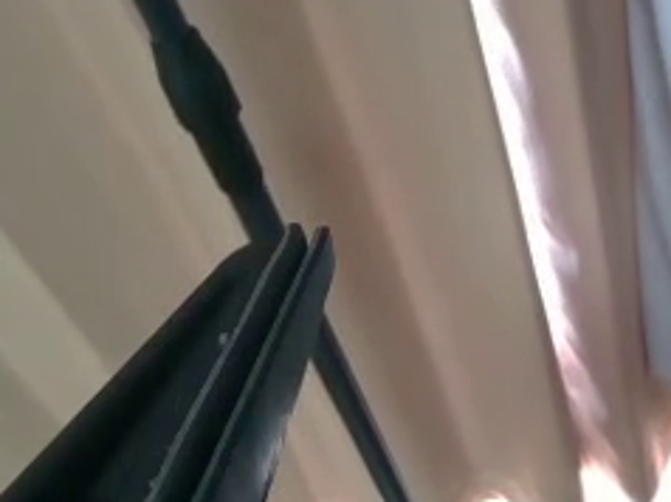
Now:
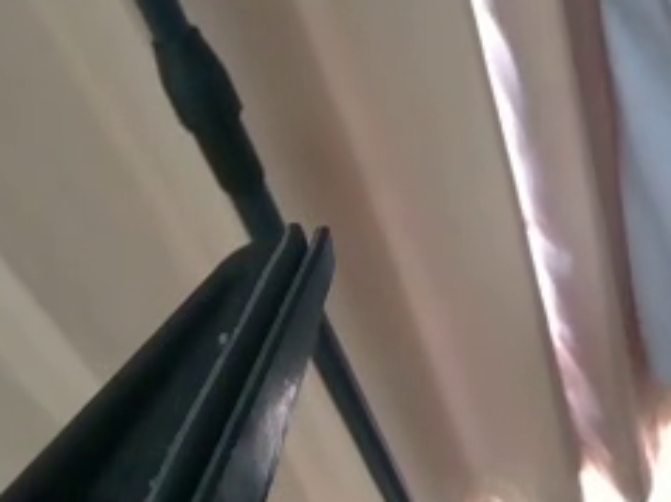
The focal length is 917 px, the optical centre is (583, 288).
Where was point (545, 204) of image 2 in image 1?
[552, 202]
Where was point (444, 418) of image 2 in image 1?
[444, 416]
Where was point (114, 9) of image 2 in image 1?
[115, 7]
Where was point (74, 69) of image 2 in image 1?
[76, 66]
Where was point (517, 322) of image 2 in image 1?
[518, 322]
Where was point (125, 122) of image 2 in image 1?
[127, 119]
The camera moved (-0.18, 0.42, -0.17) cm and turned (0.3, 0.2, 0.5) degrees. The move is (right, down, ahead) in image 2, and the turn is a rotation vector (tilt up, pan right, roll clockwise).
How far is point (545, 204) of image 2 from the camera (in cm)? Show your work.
Same point in image 1: (552, 202)
Lens distortion: small
Corrected for the turn = (552, 202) rotated by (-0.3, -0.2, -0.5) degrees = (548, 207)
Shift in x = 548 - 545 = 3 px, too small to triangulate
Estimated depth: about 74.1 cm
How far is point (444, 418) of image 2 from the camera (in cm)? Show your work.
Same point in image 1: (444, 416)
Lens distortion: small
Corrected for the turn = (444, 416) rotated by (-0.3, -0.2, -0.5) degrees = (442, 422)
Shift in y = 422 - 418 = 4 px, too small to triangulate
Estimated depth: about 98.7 cm
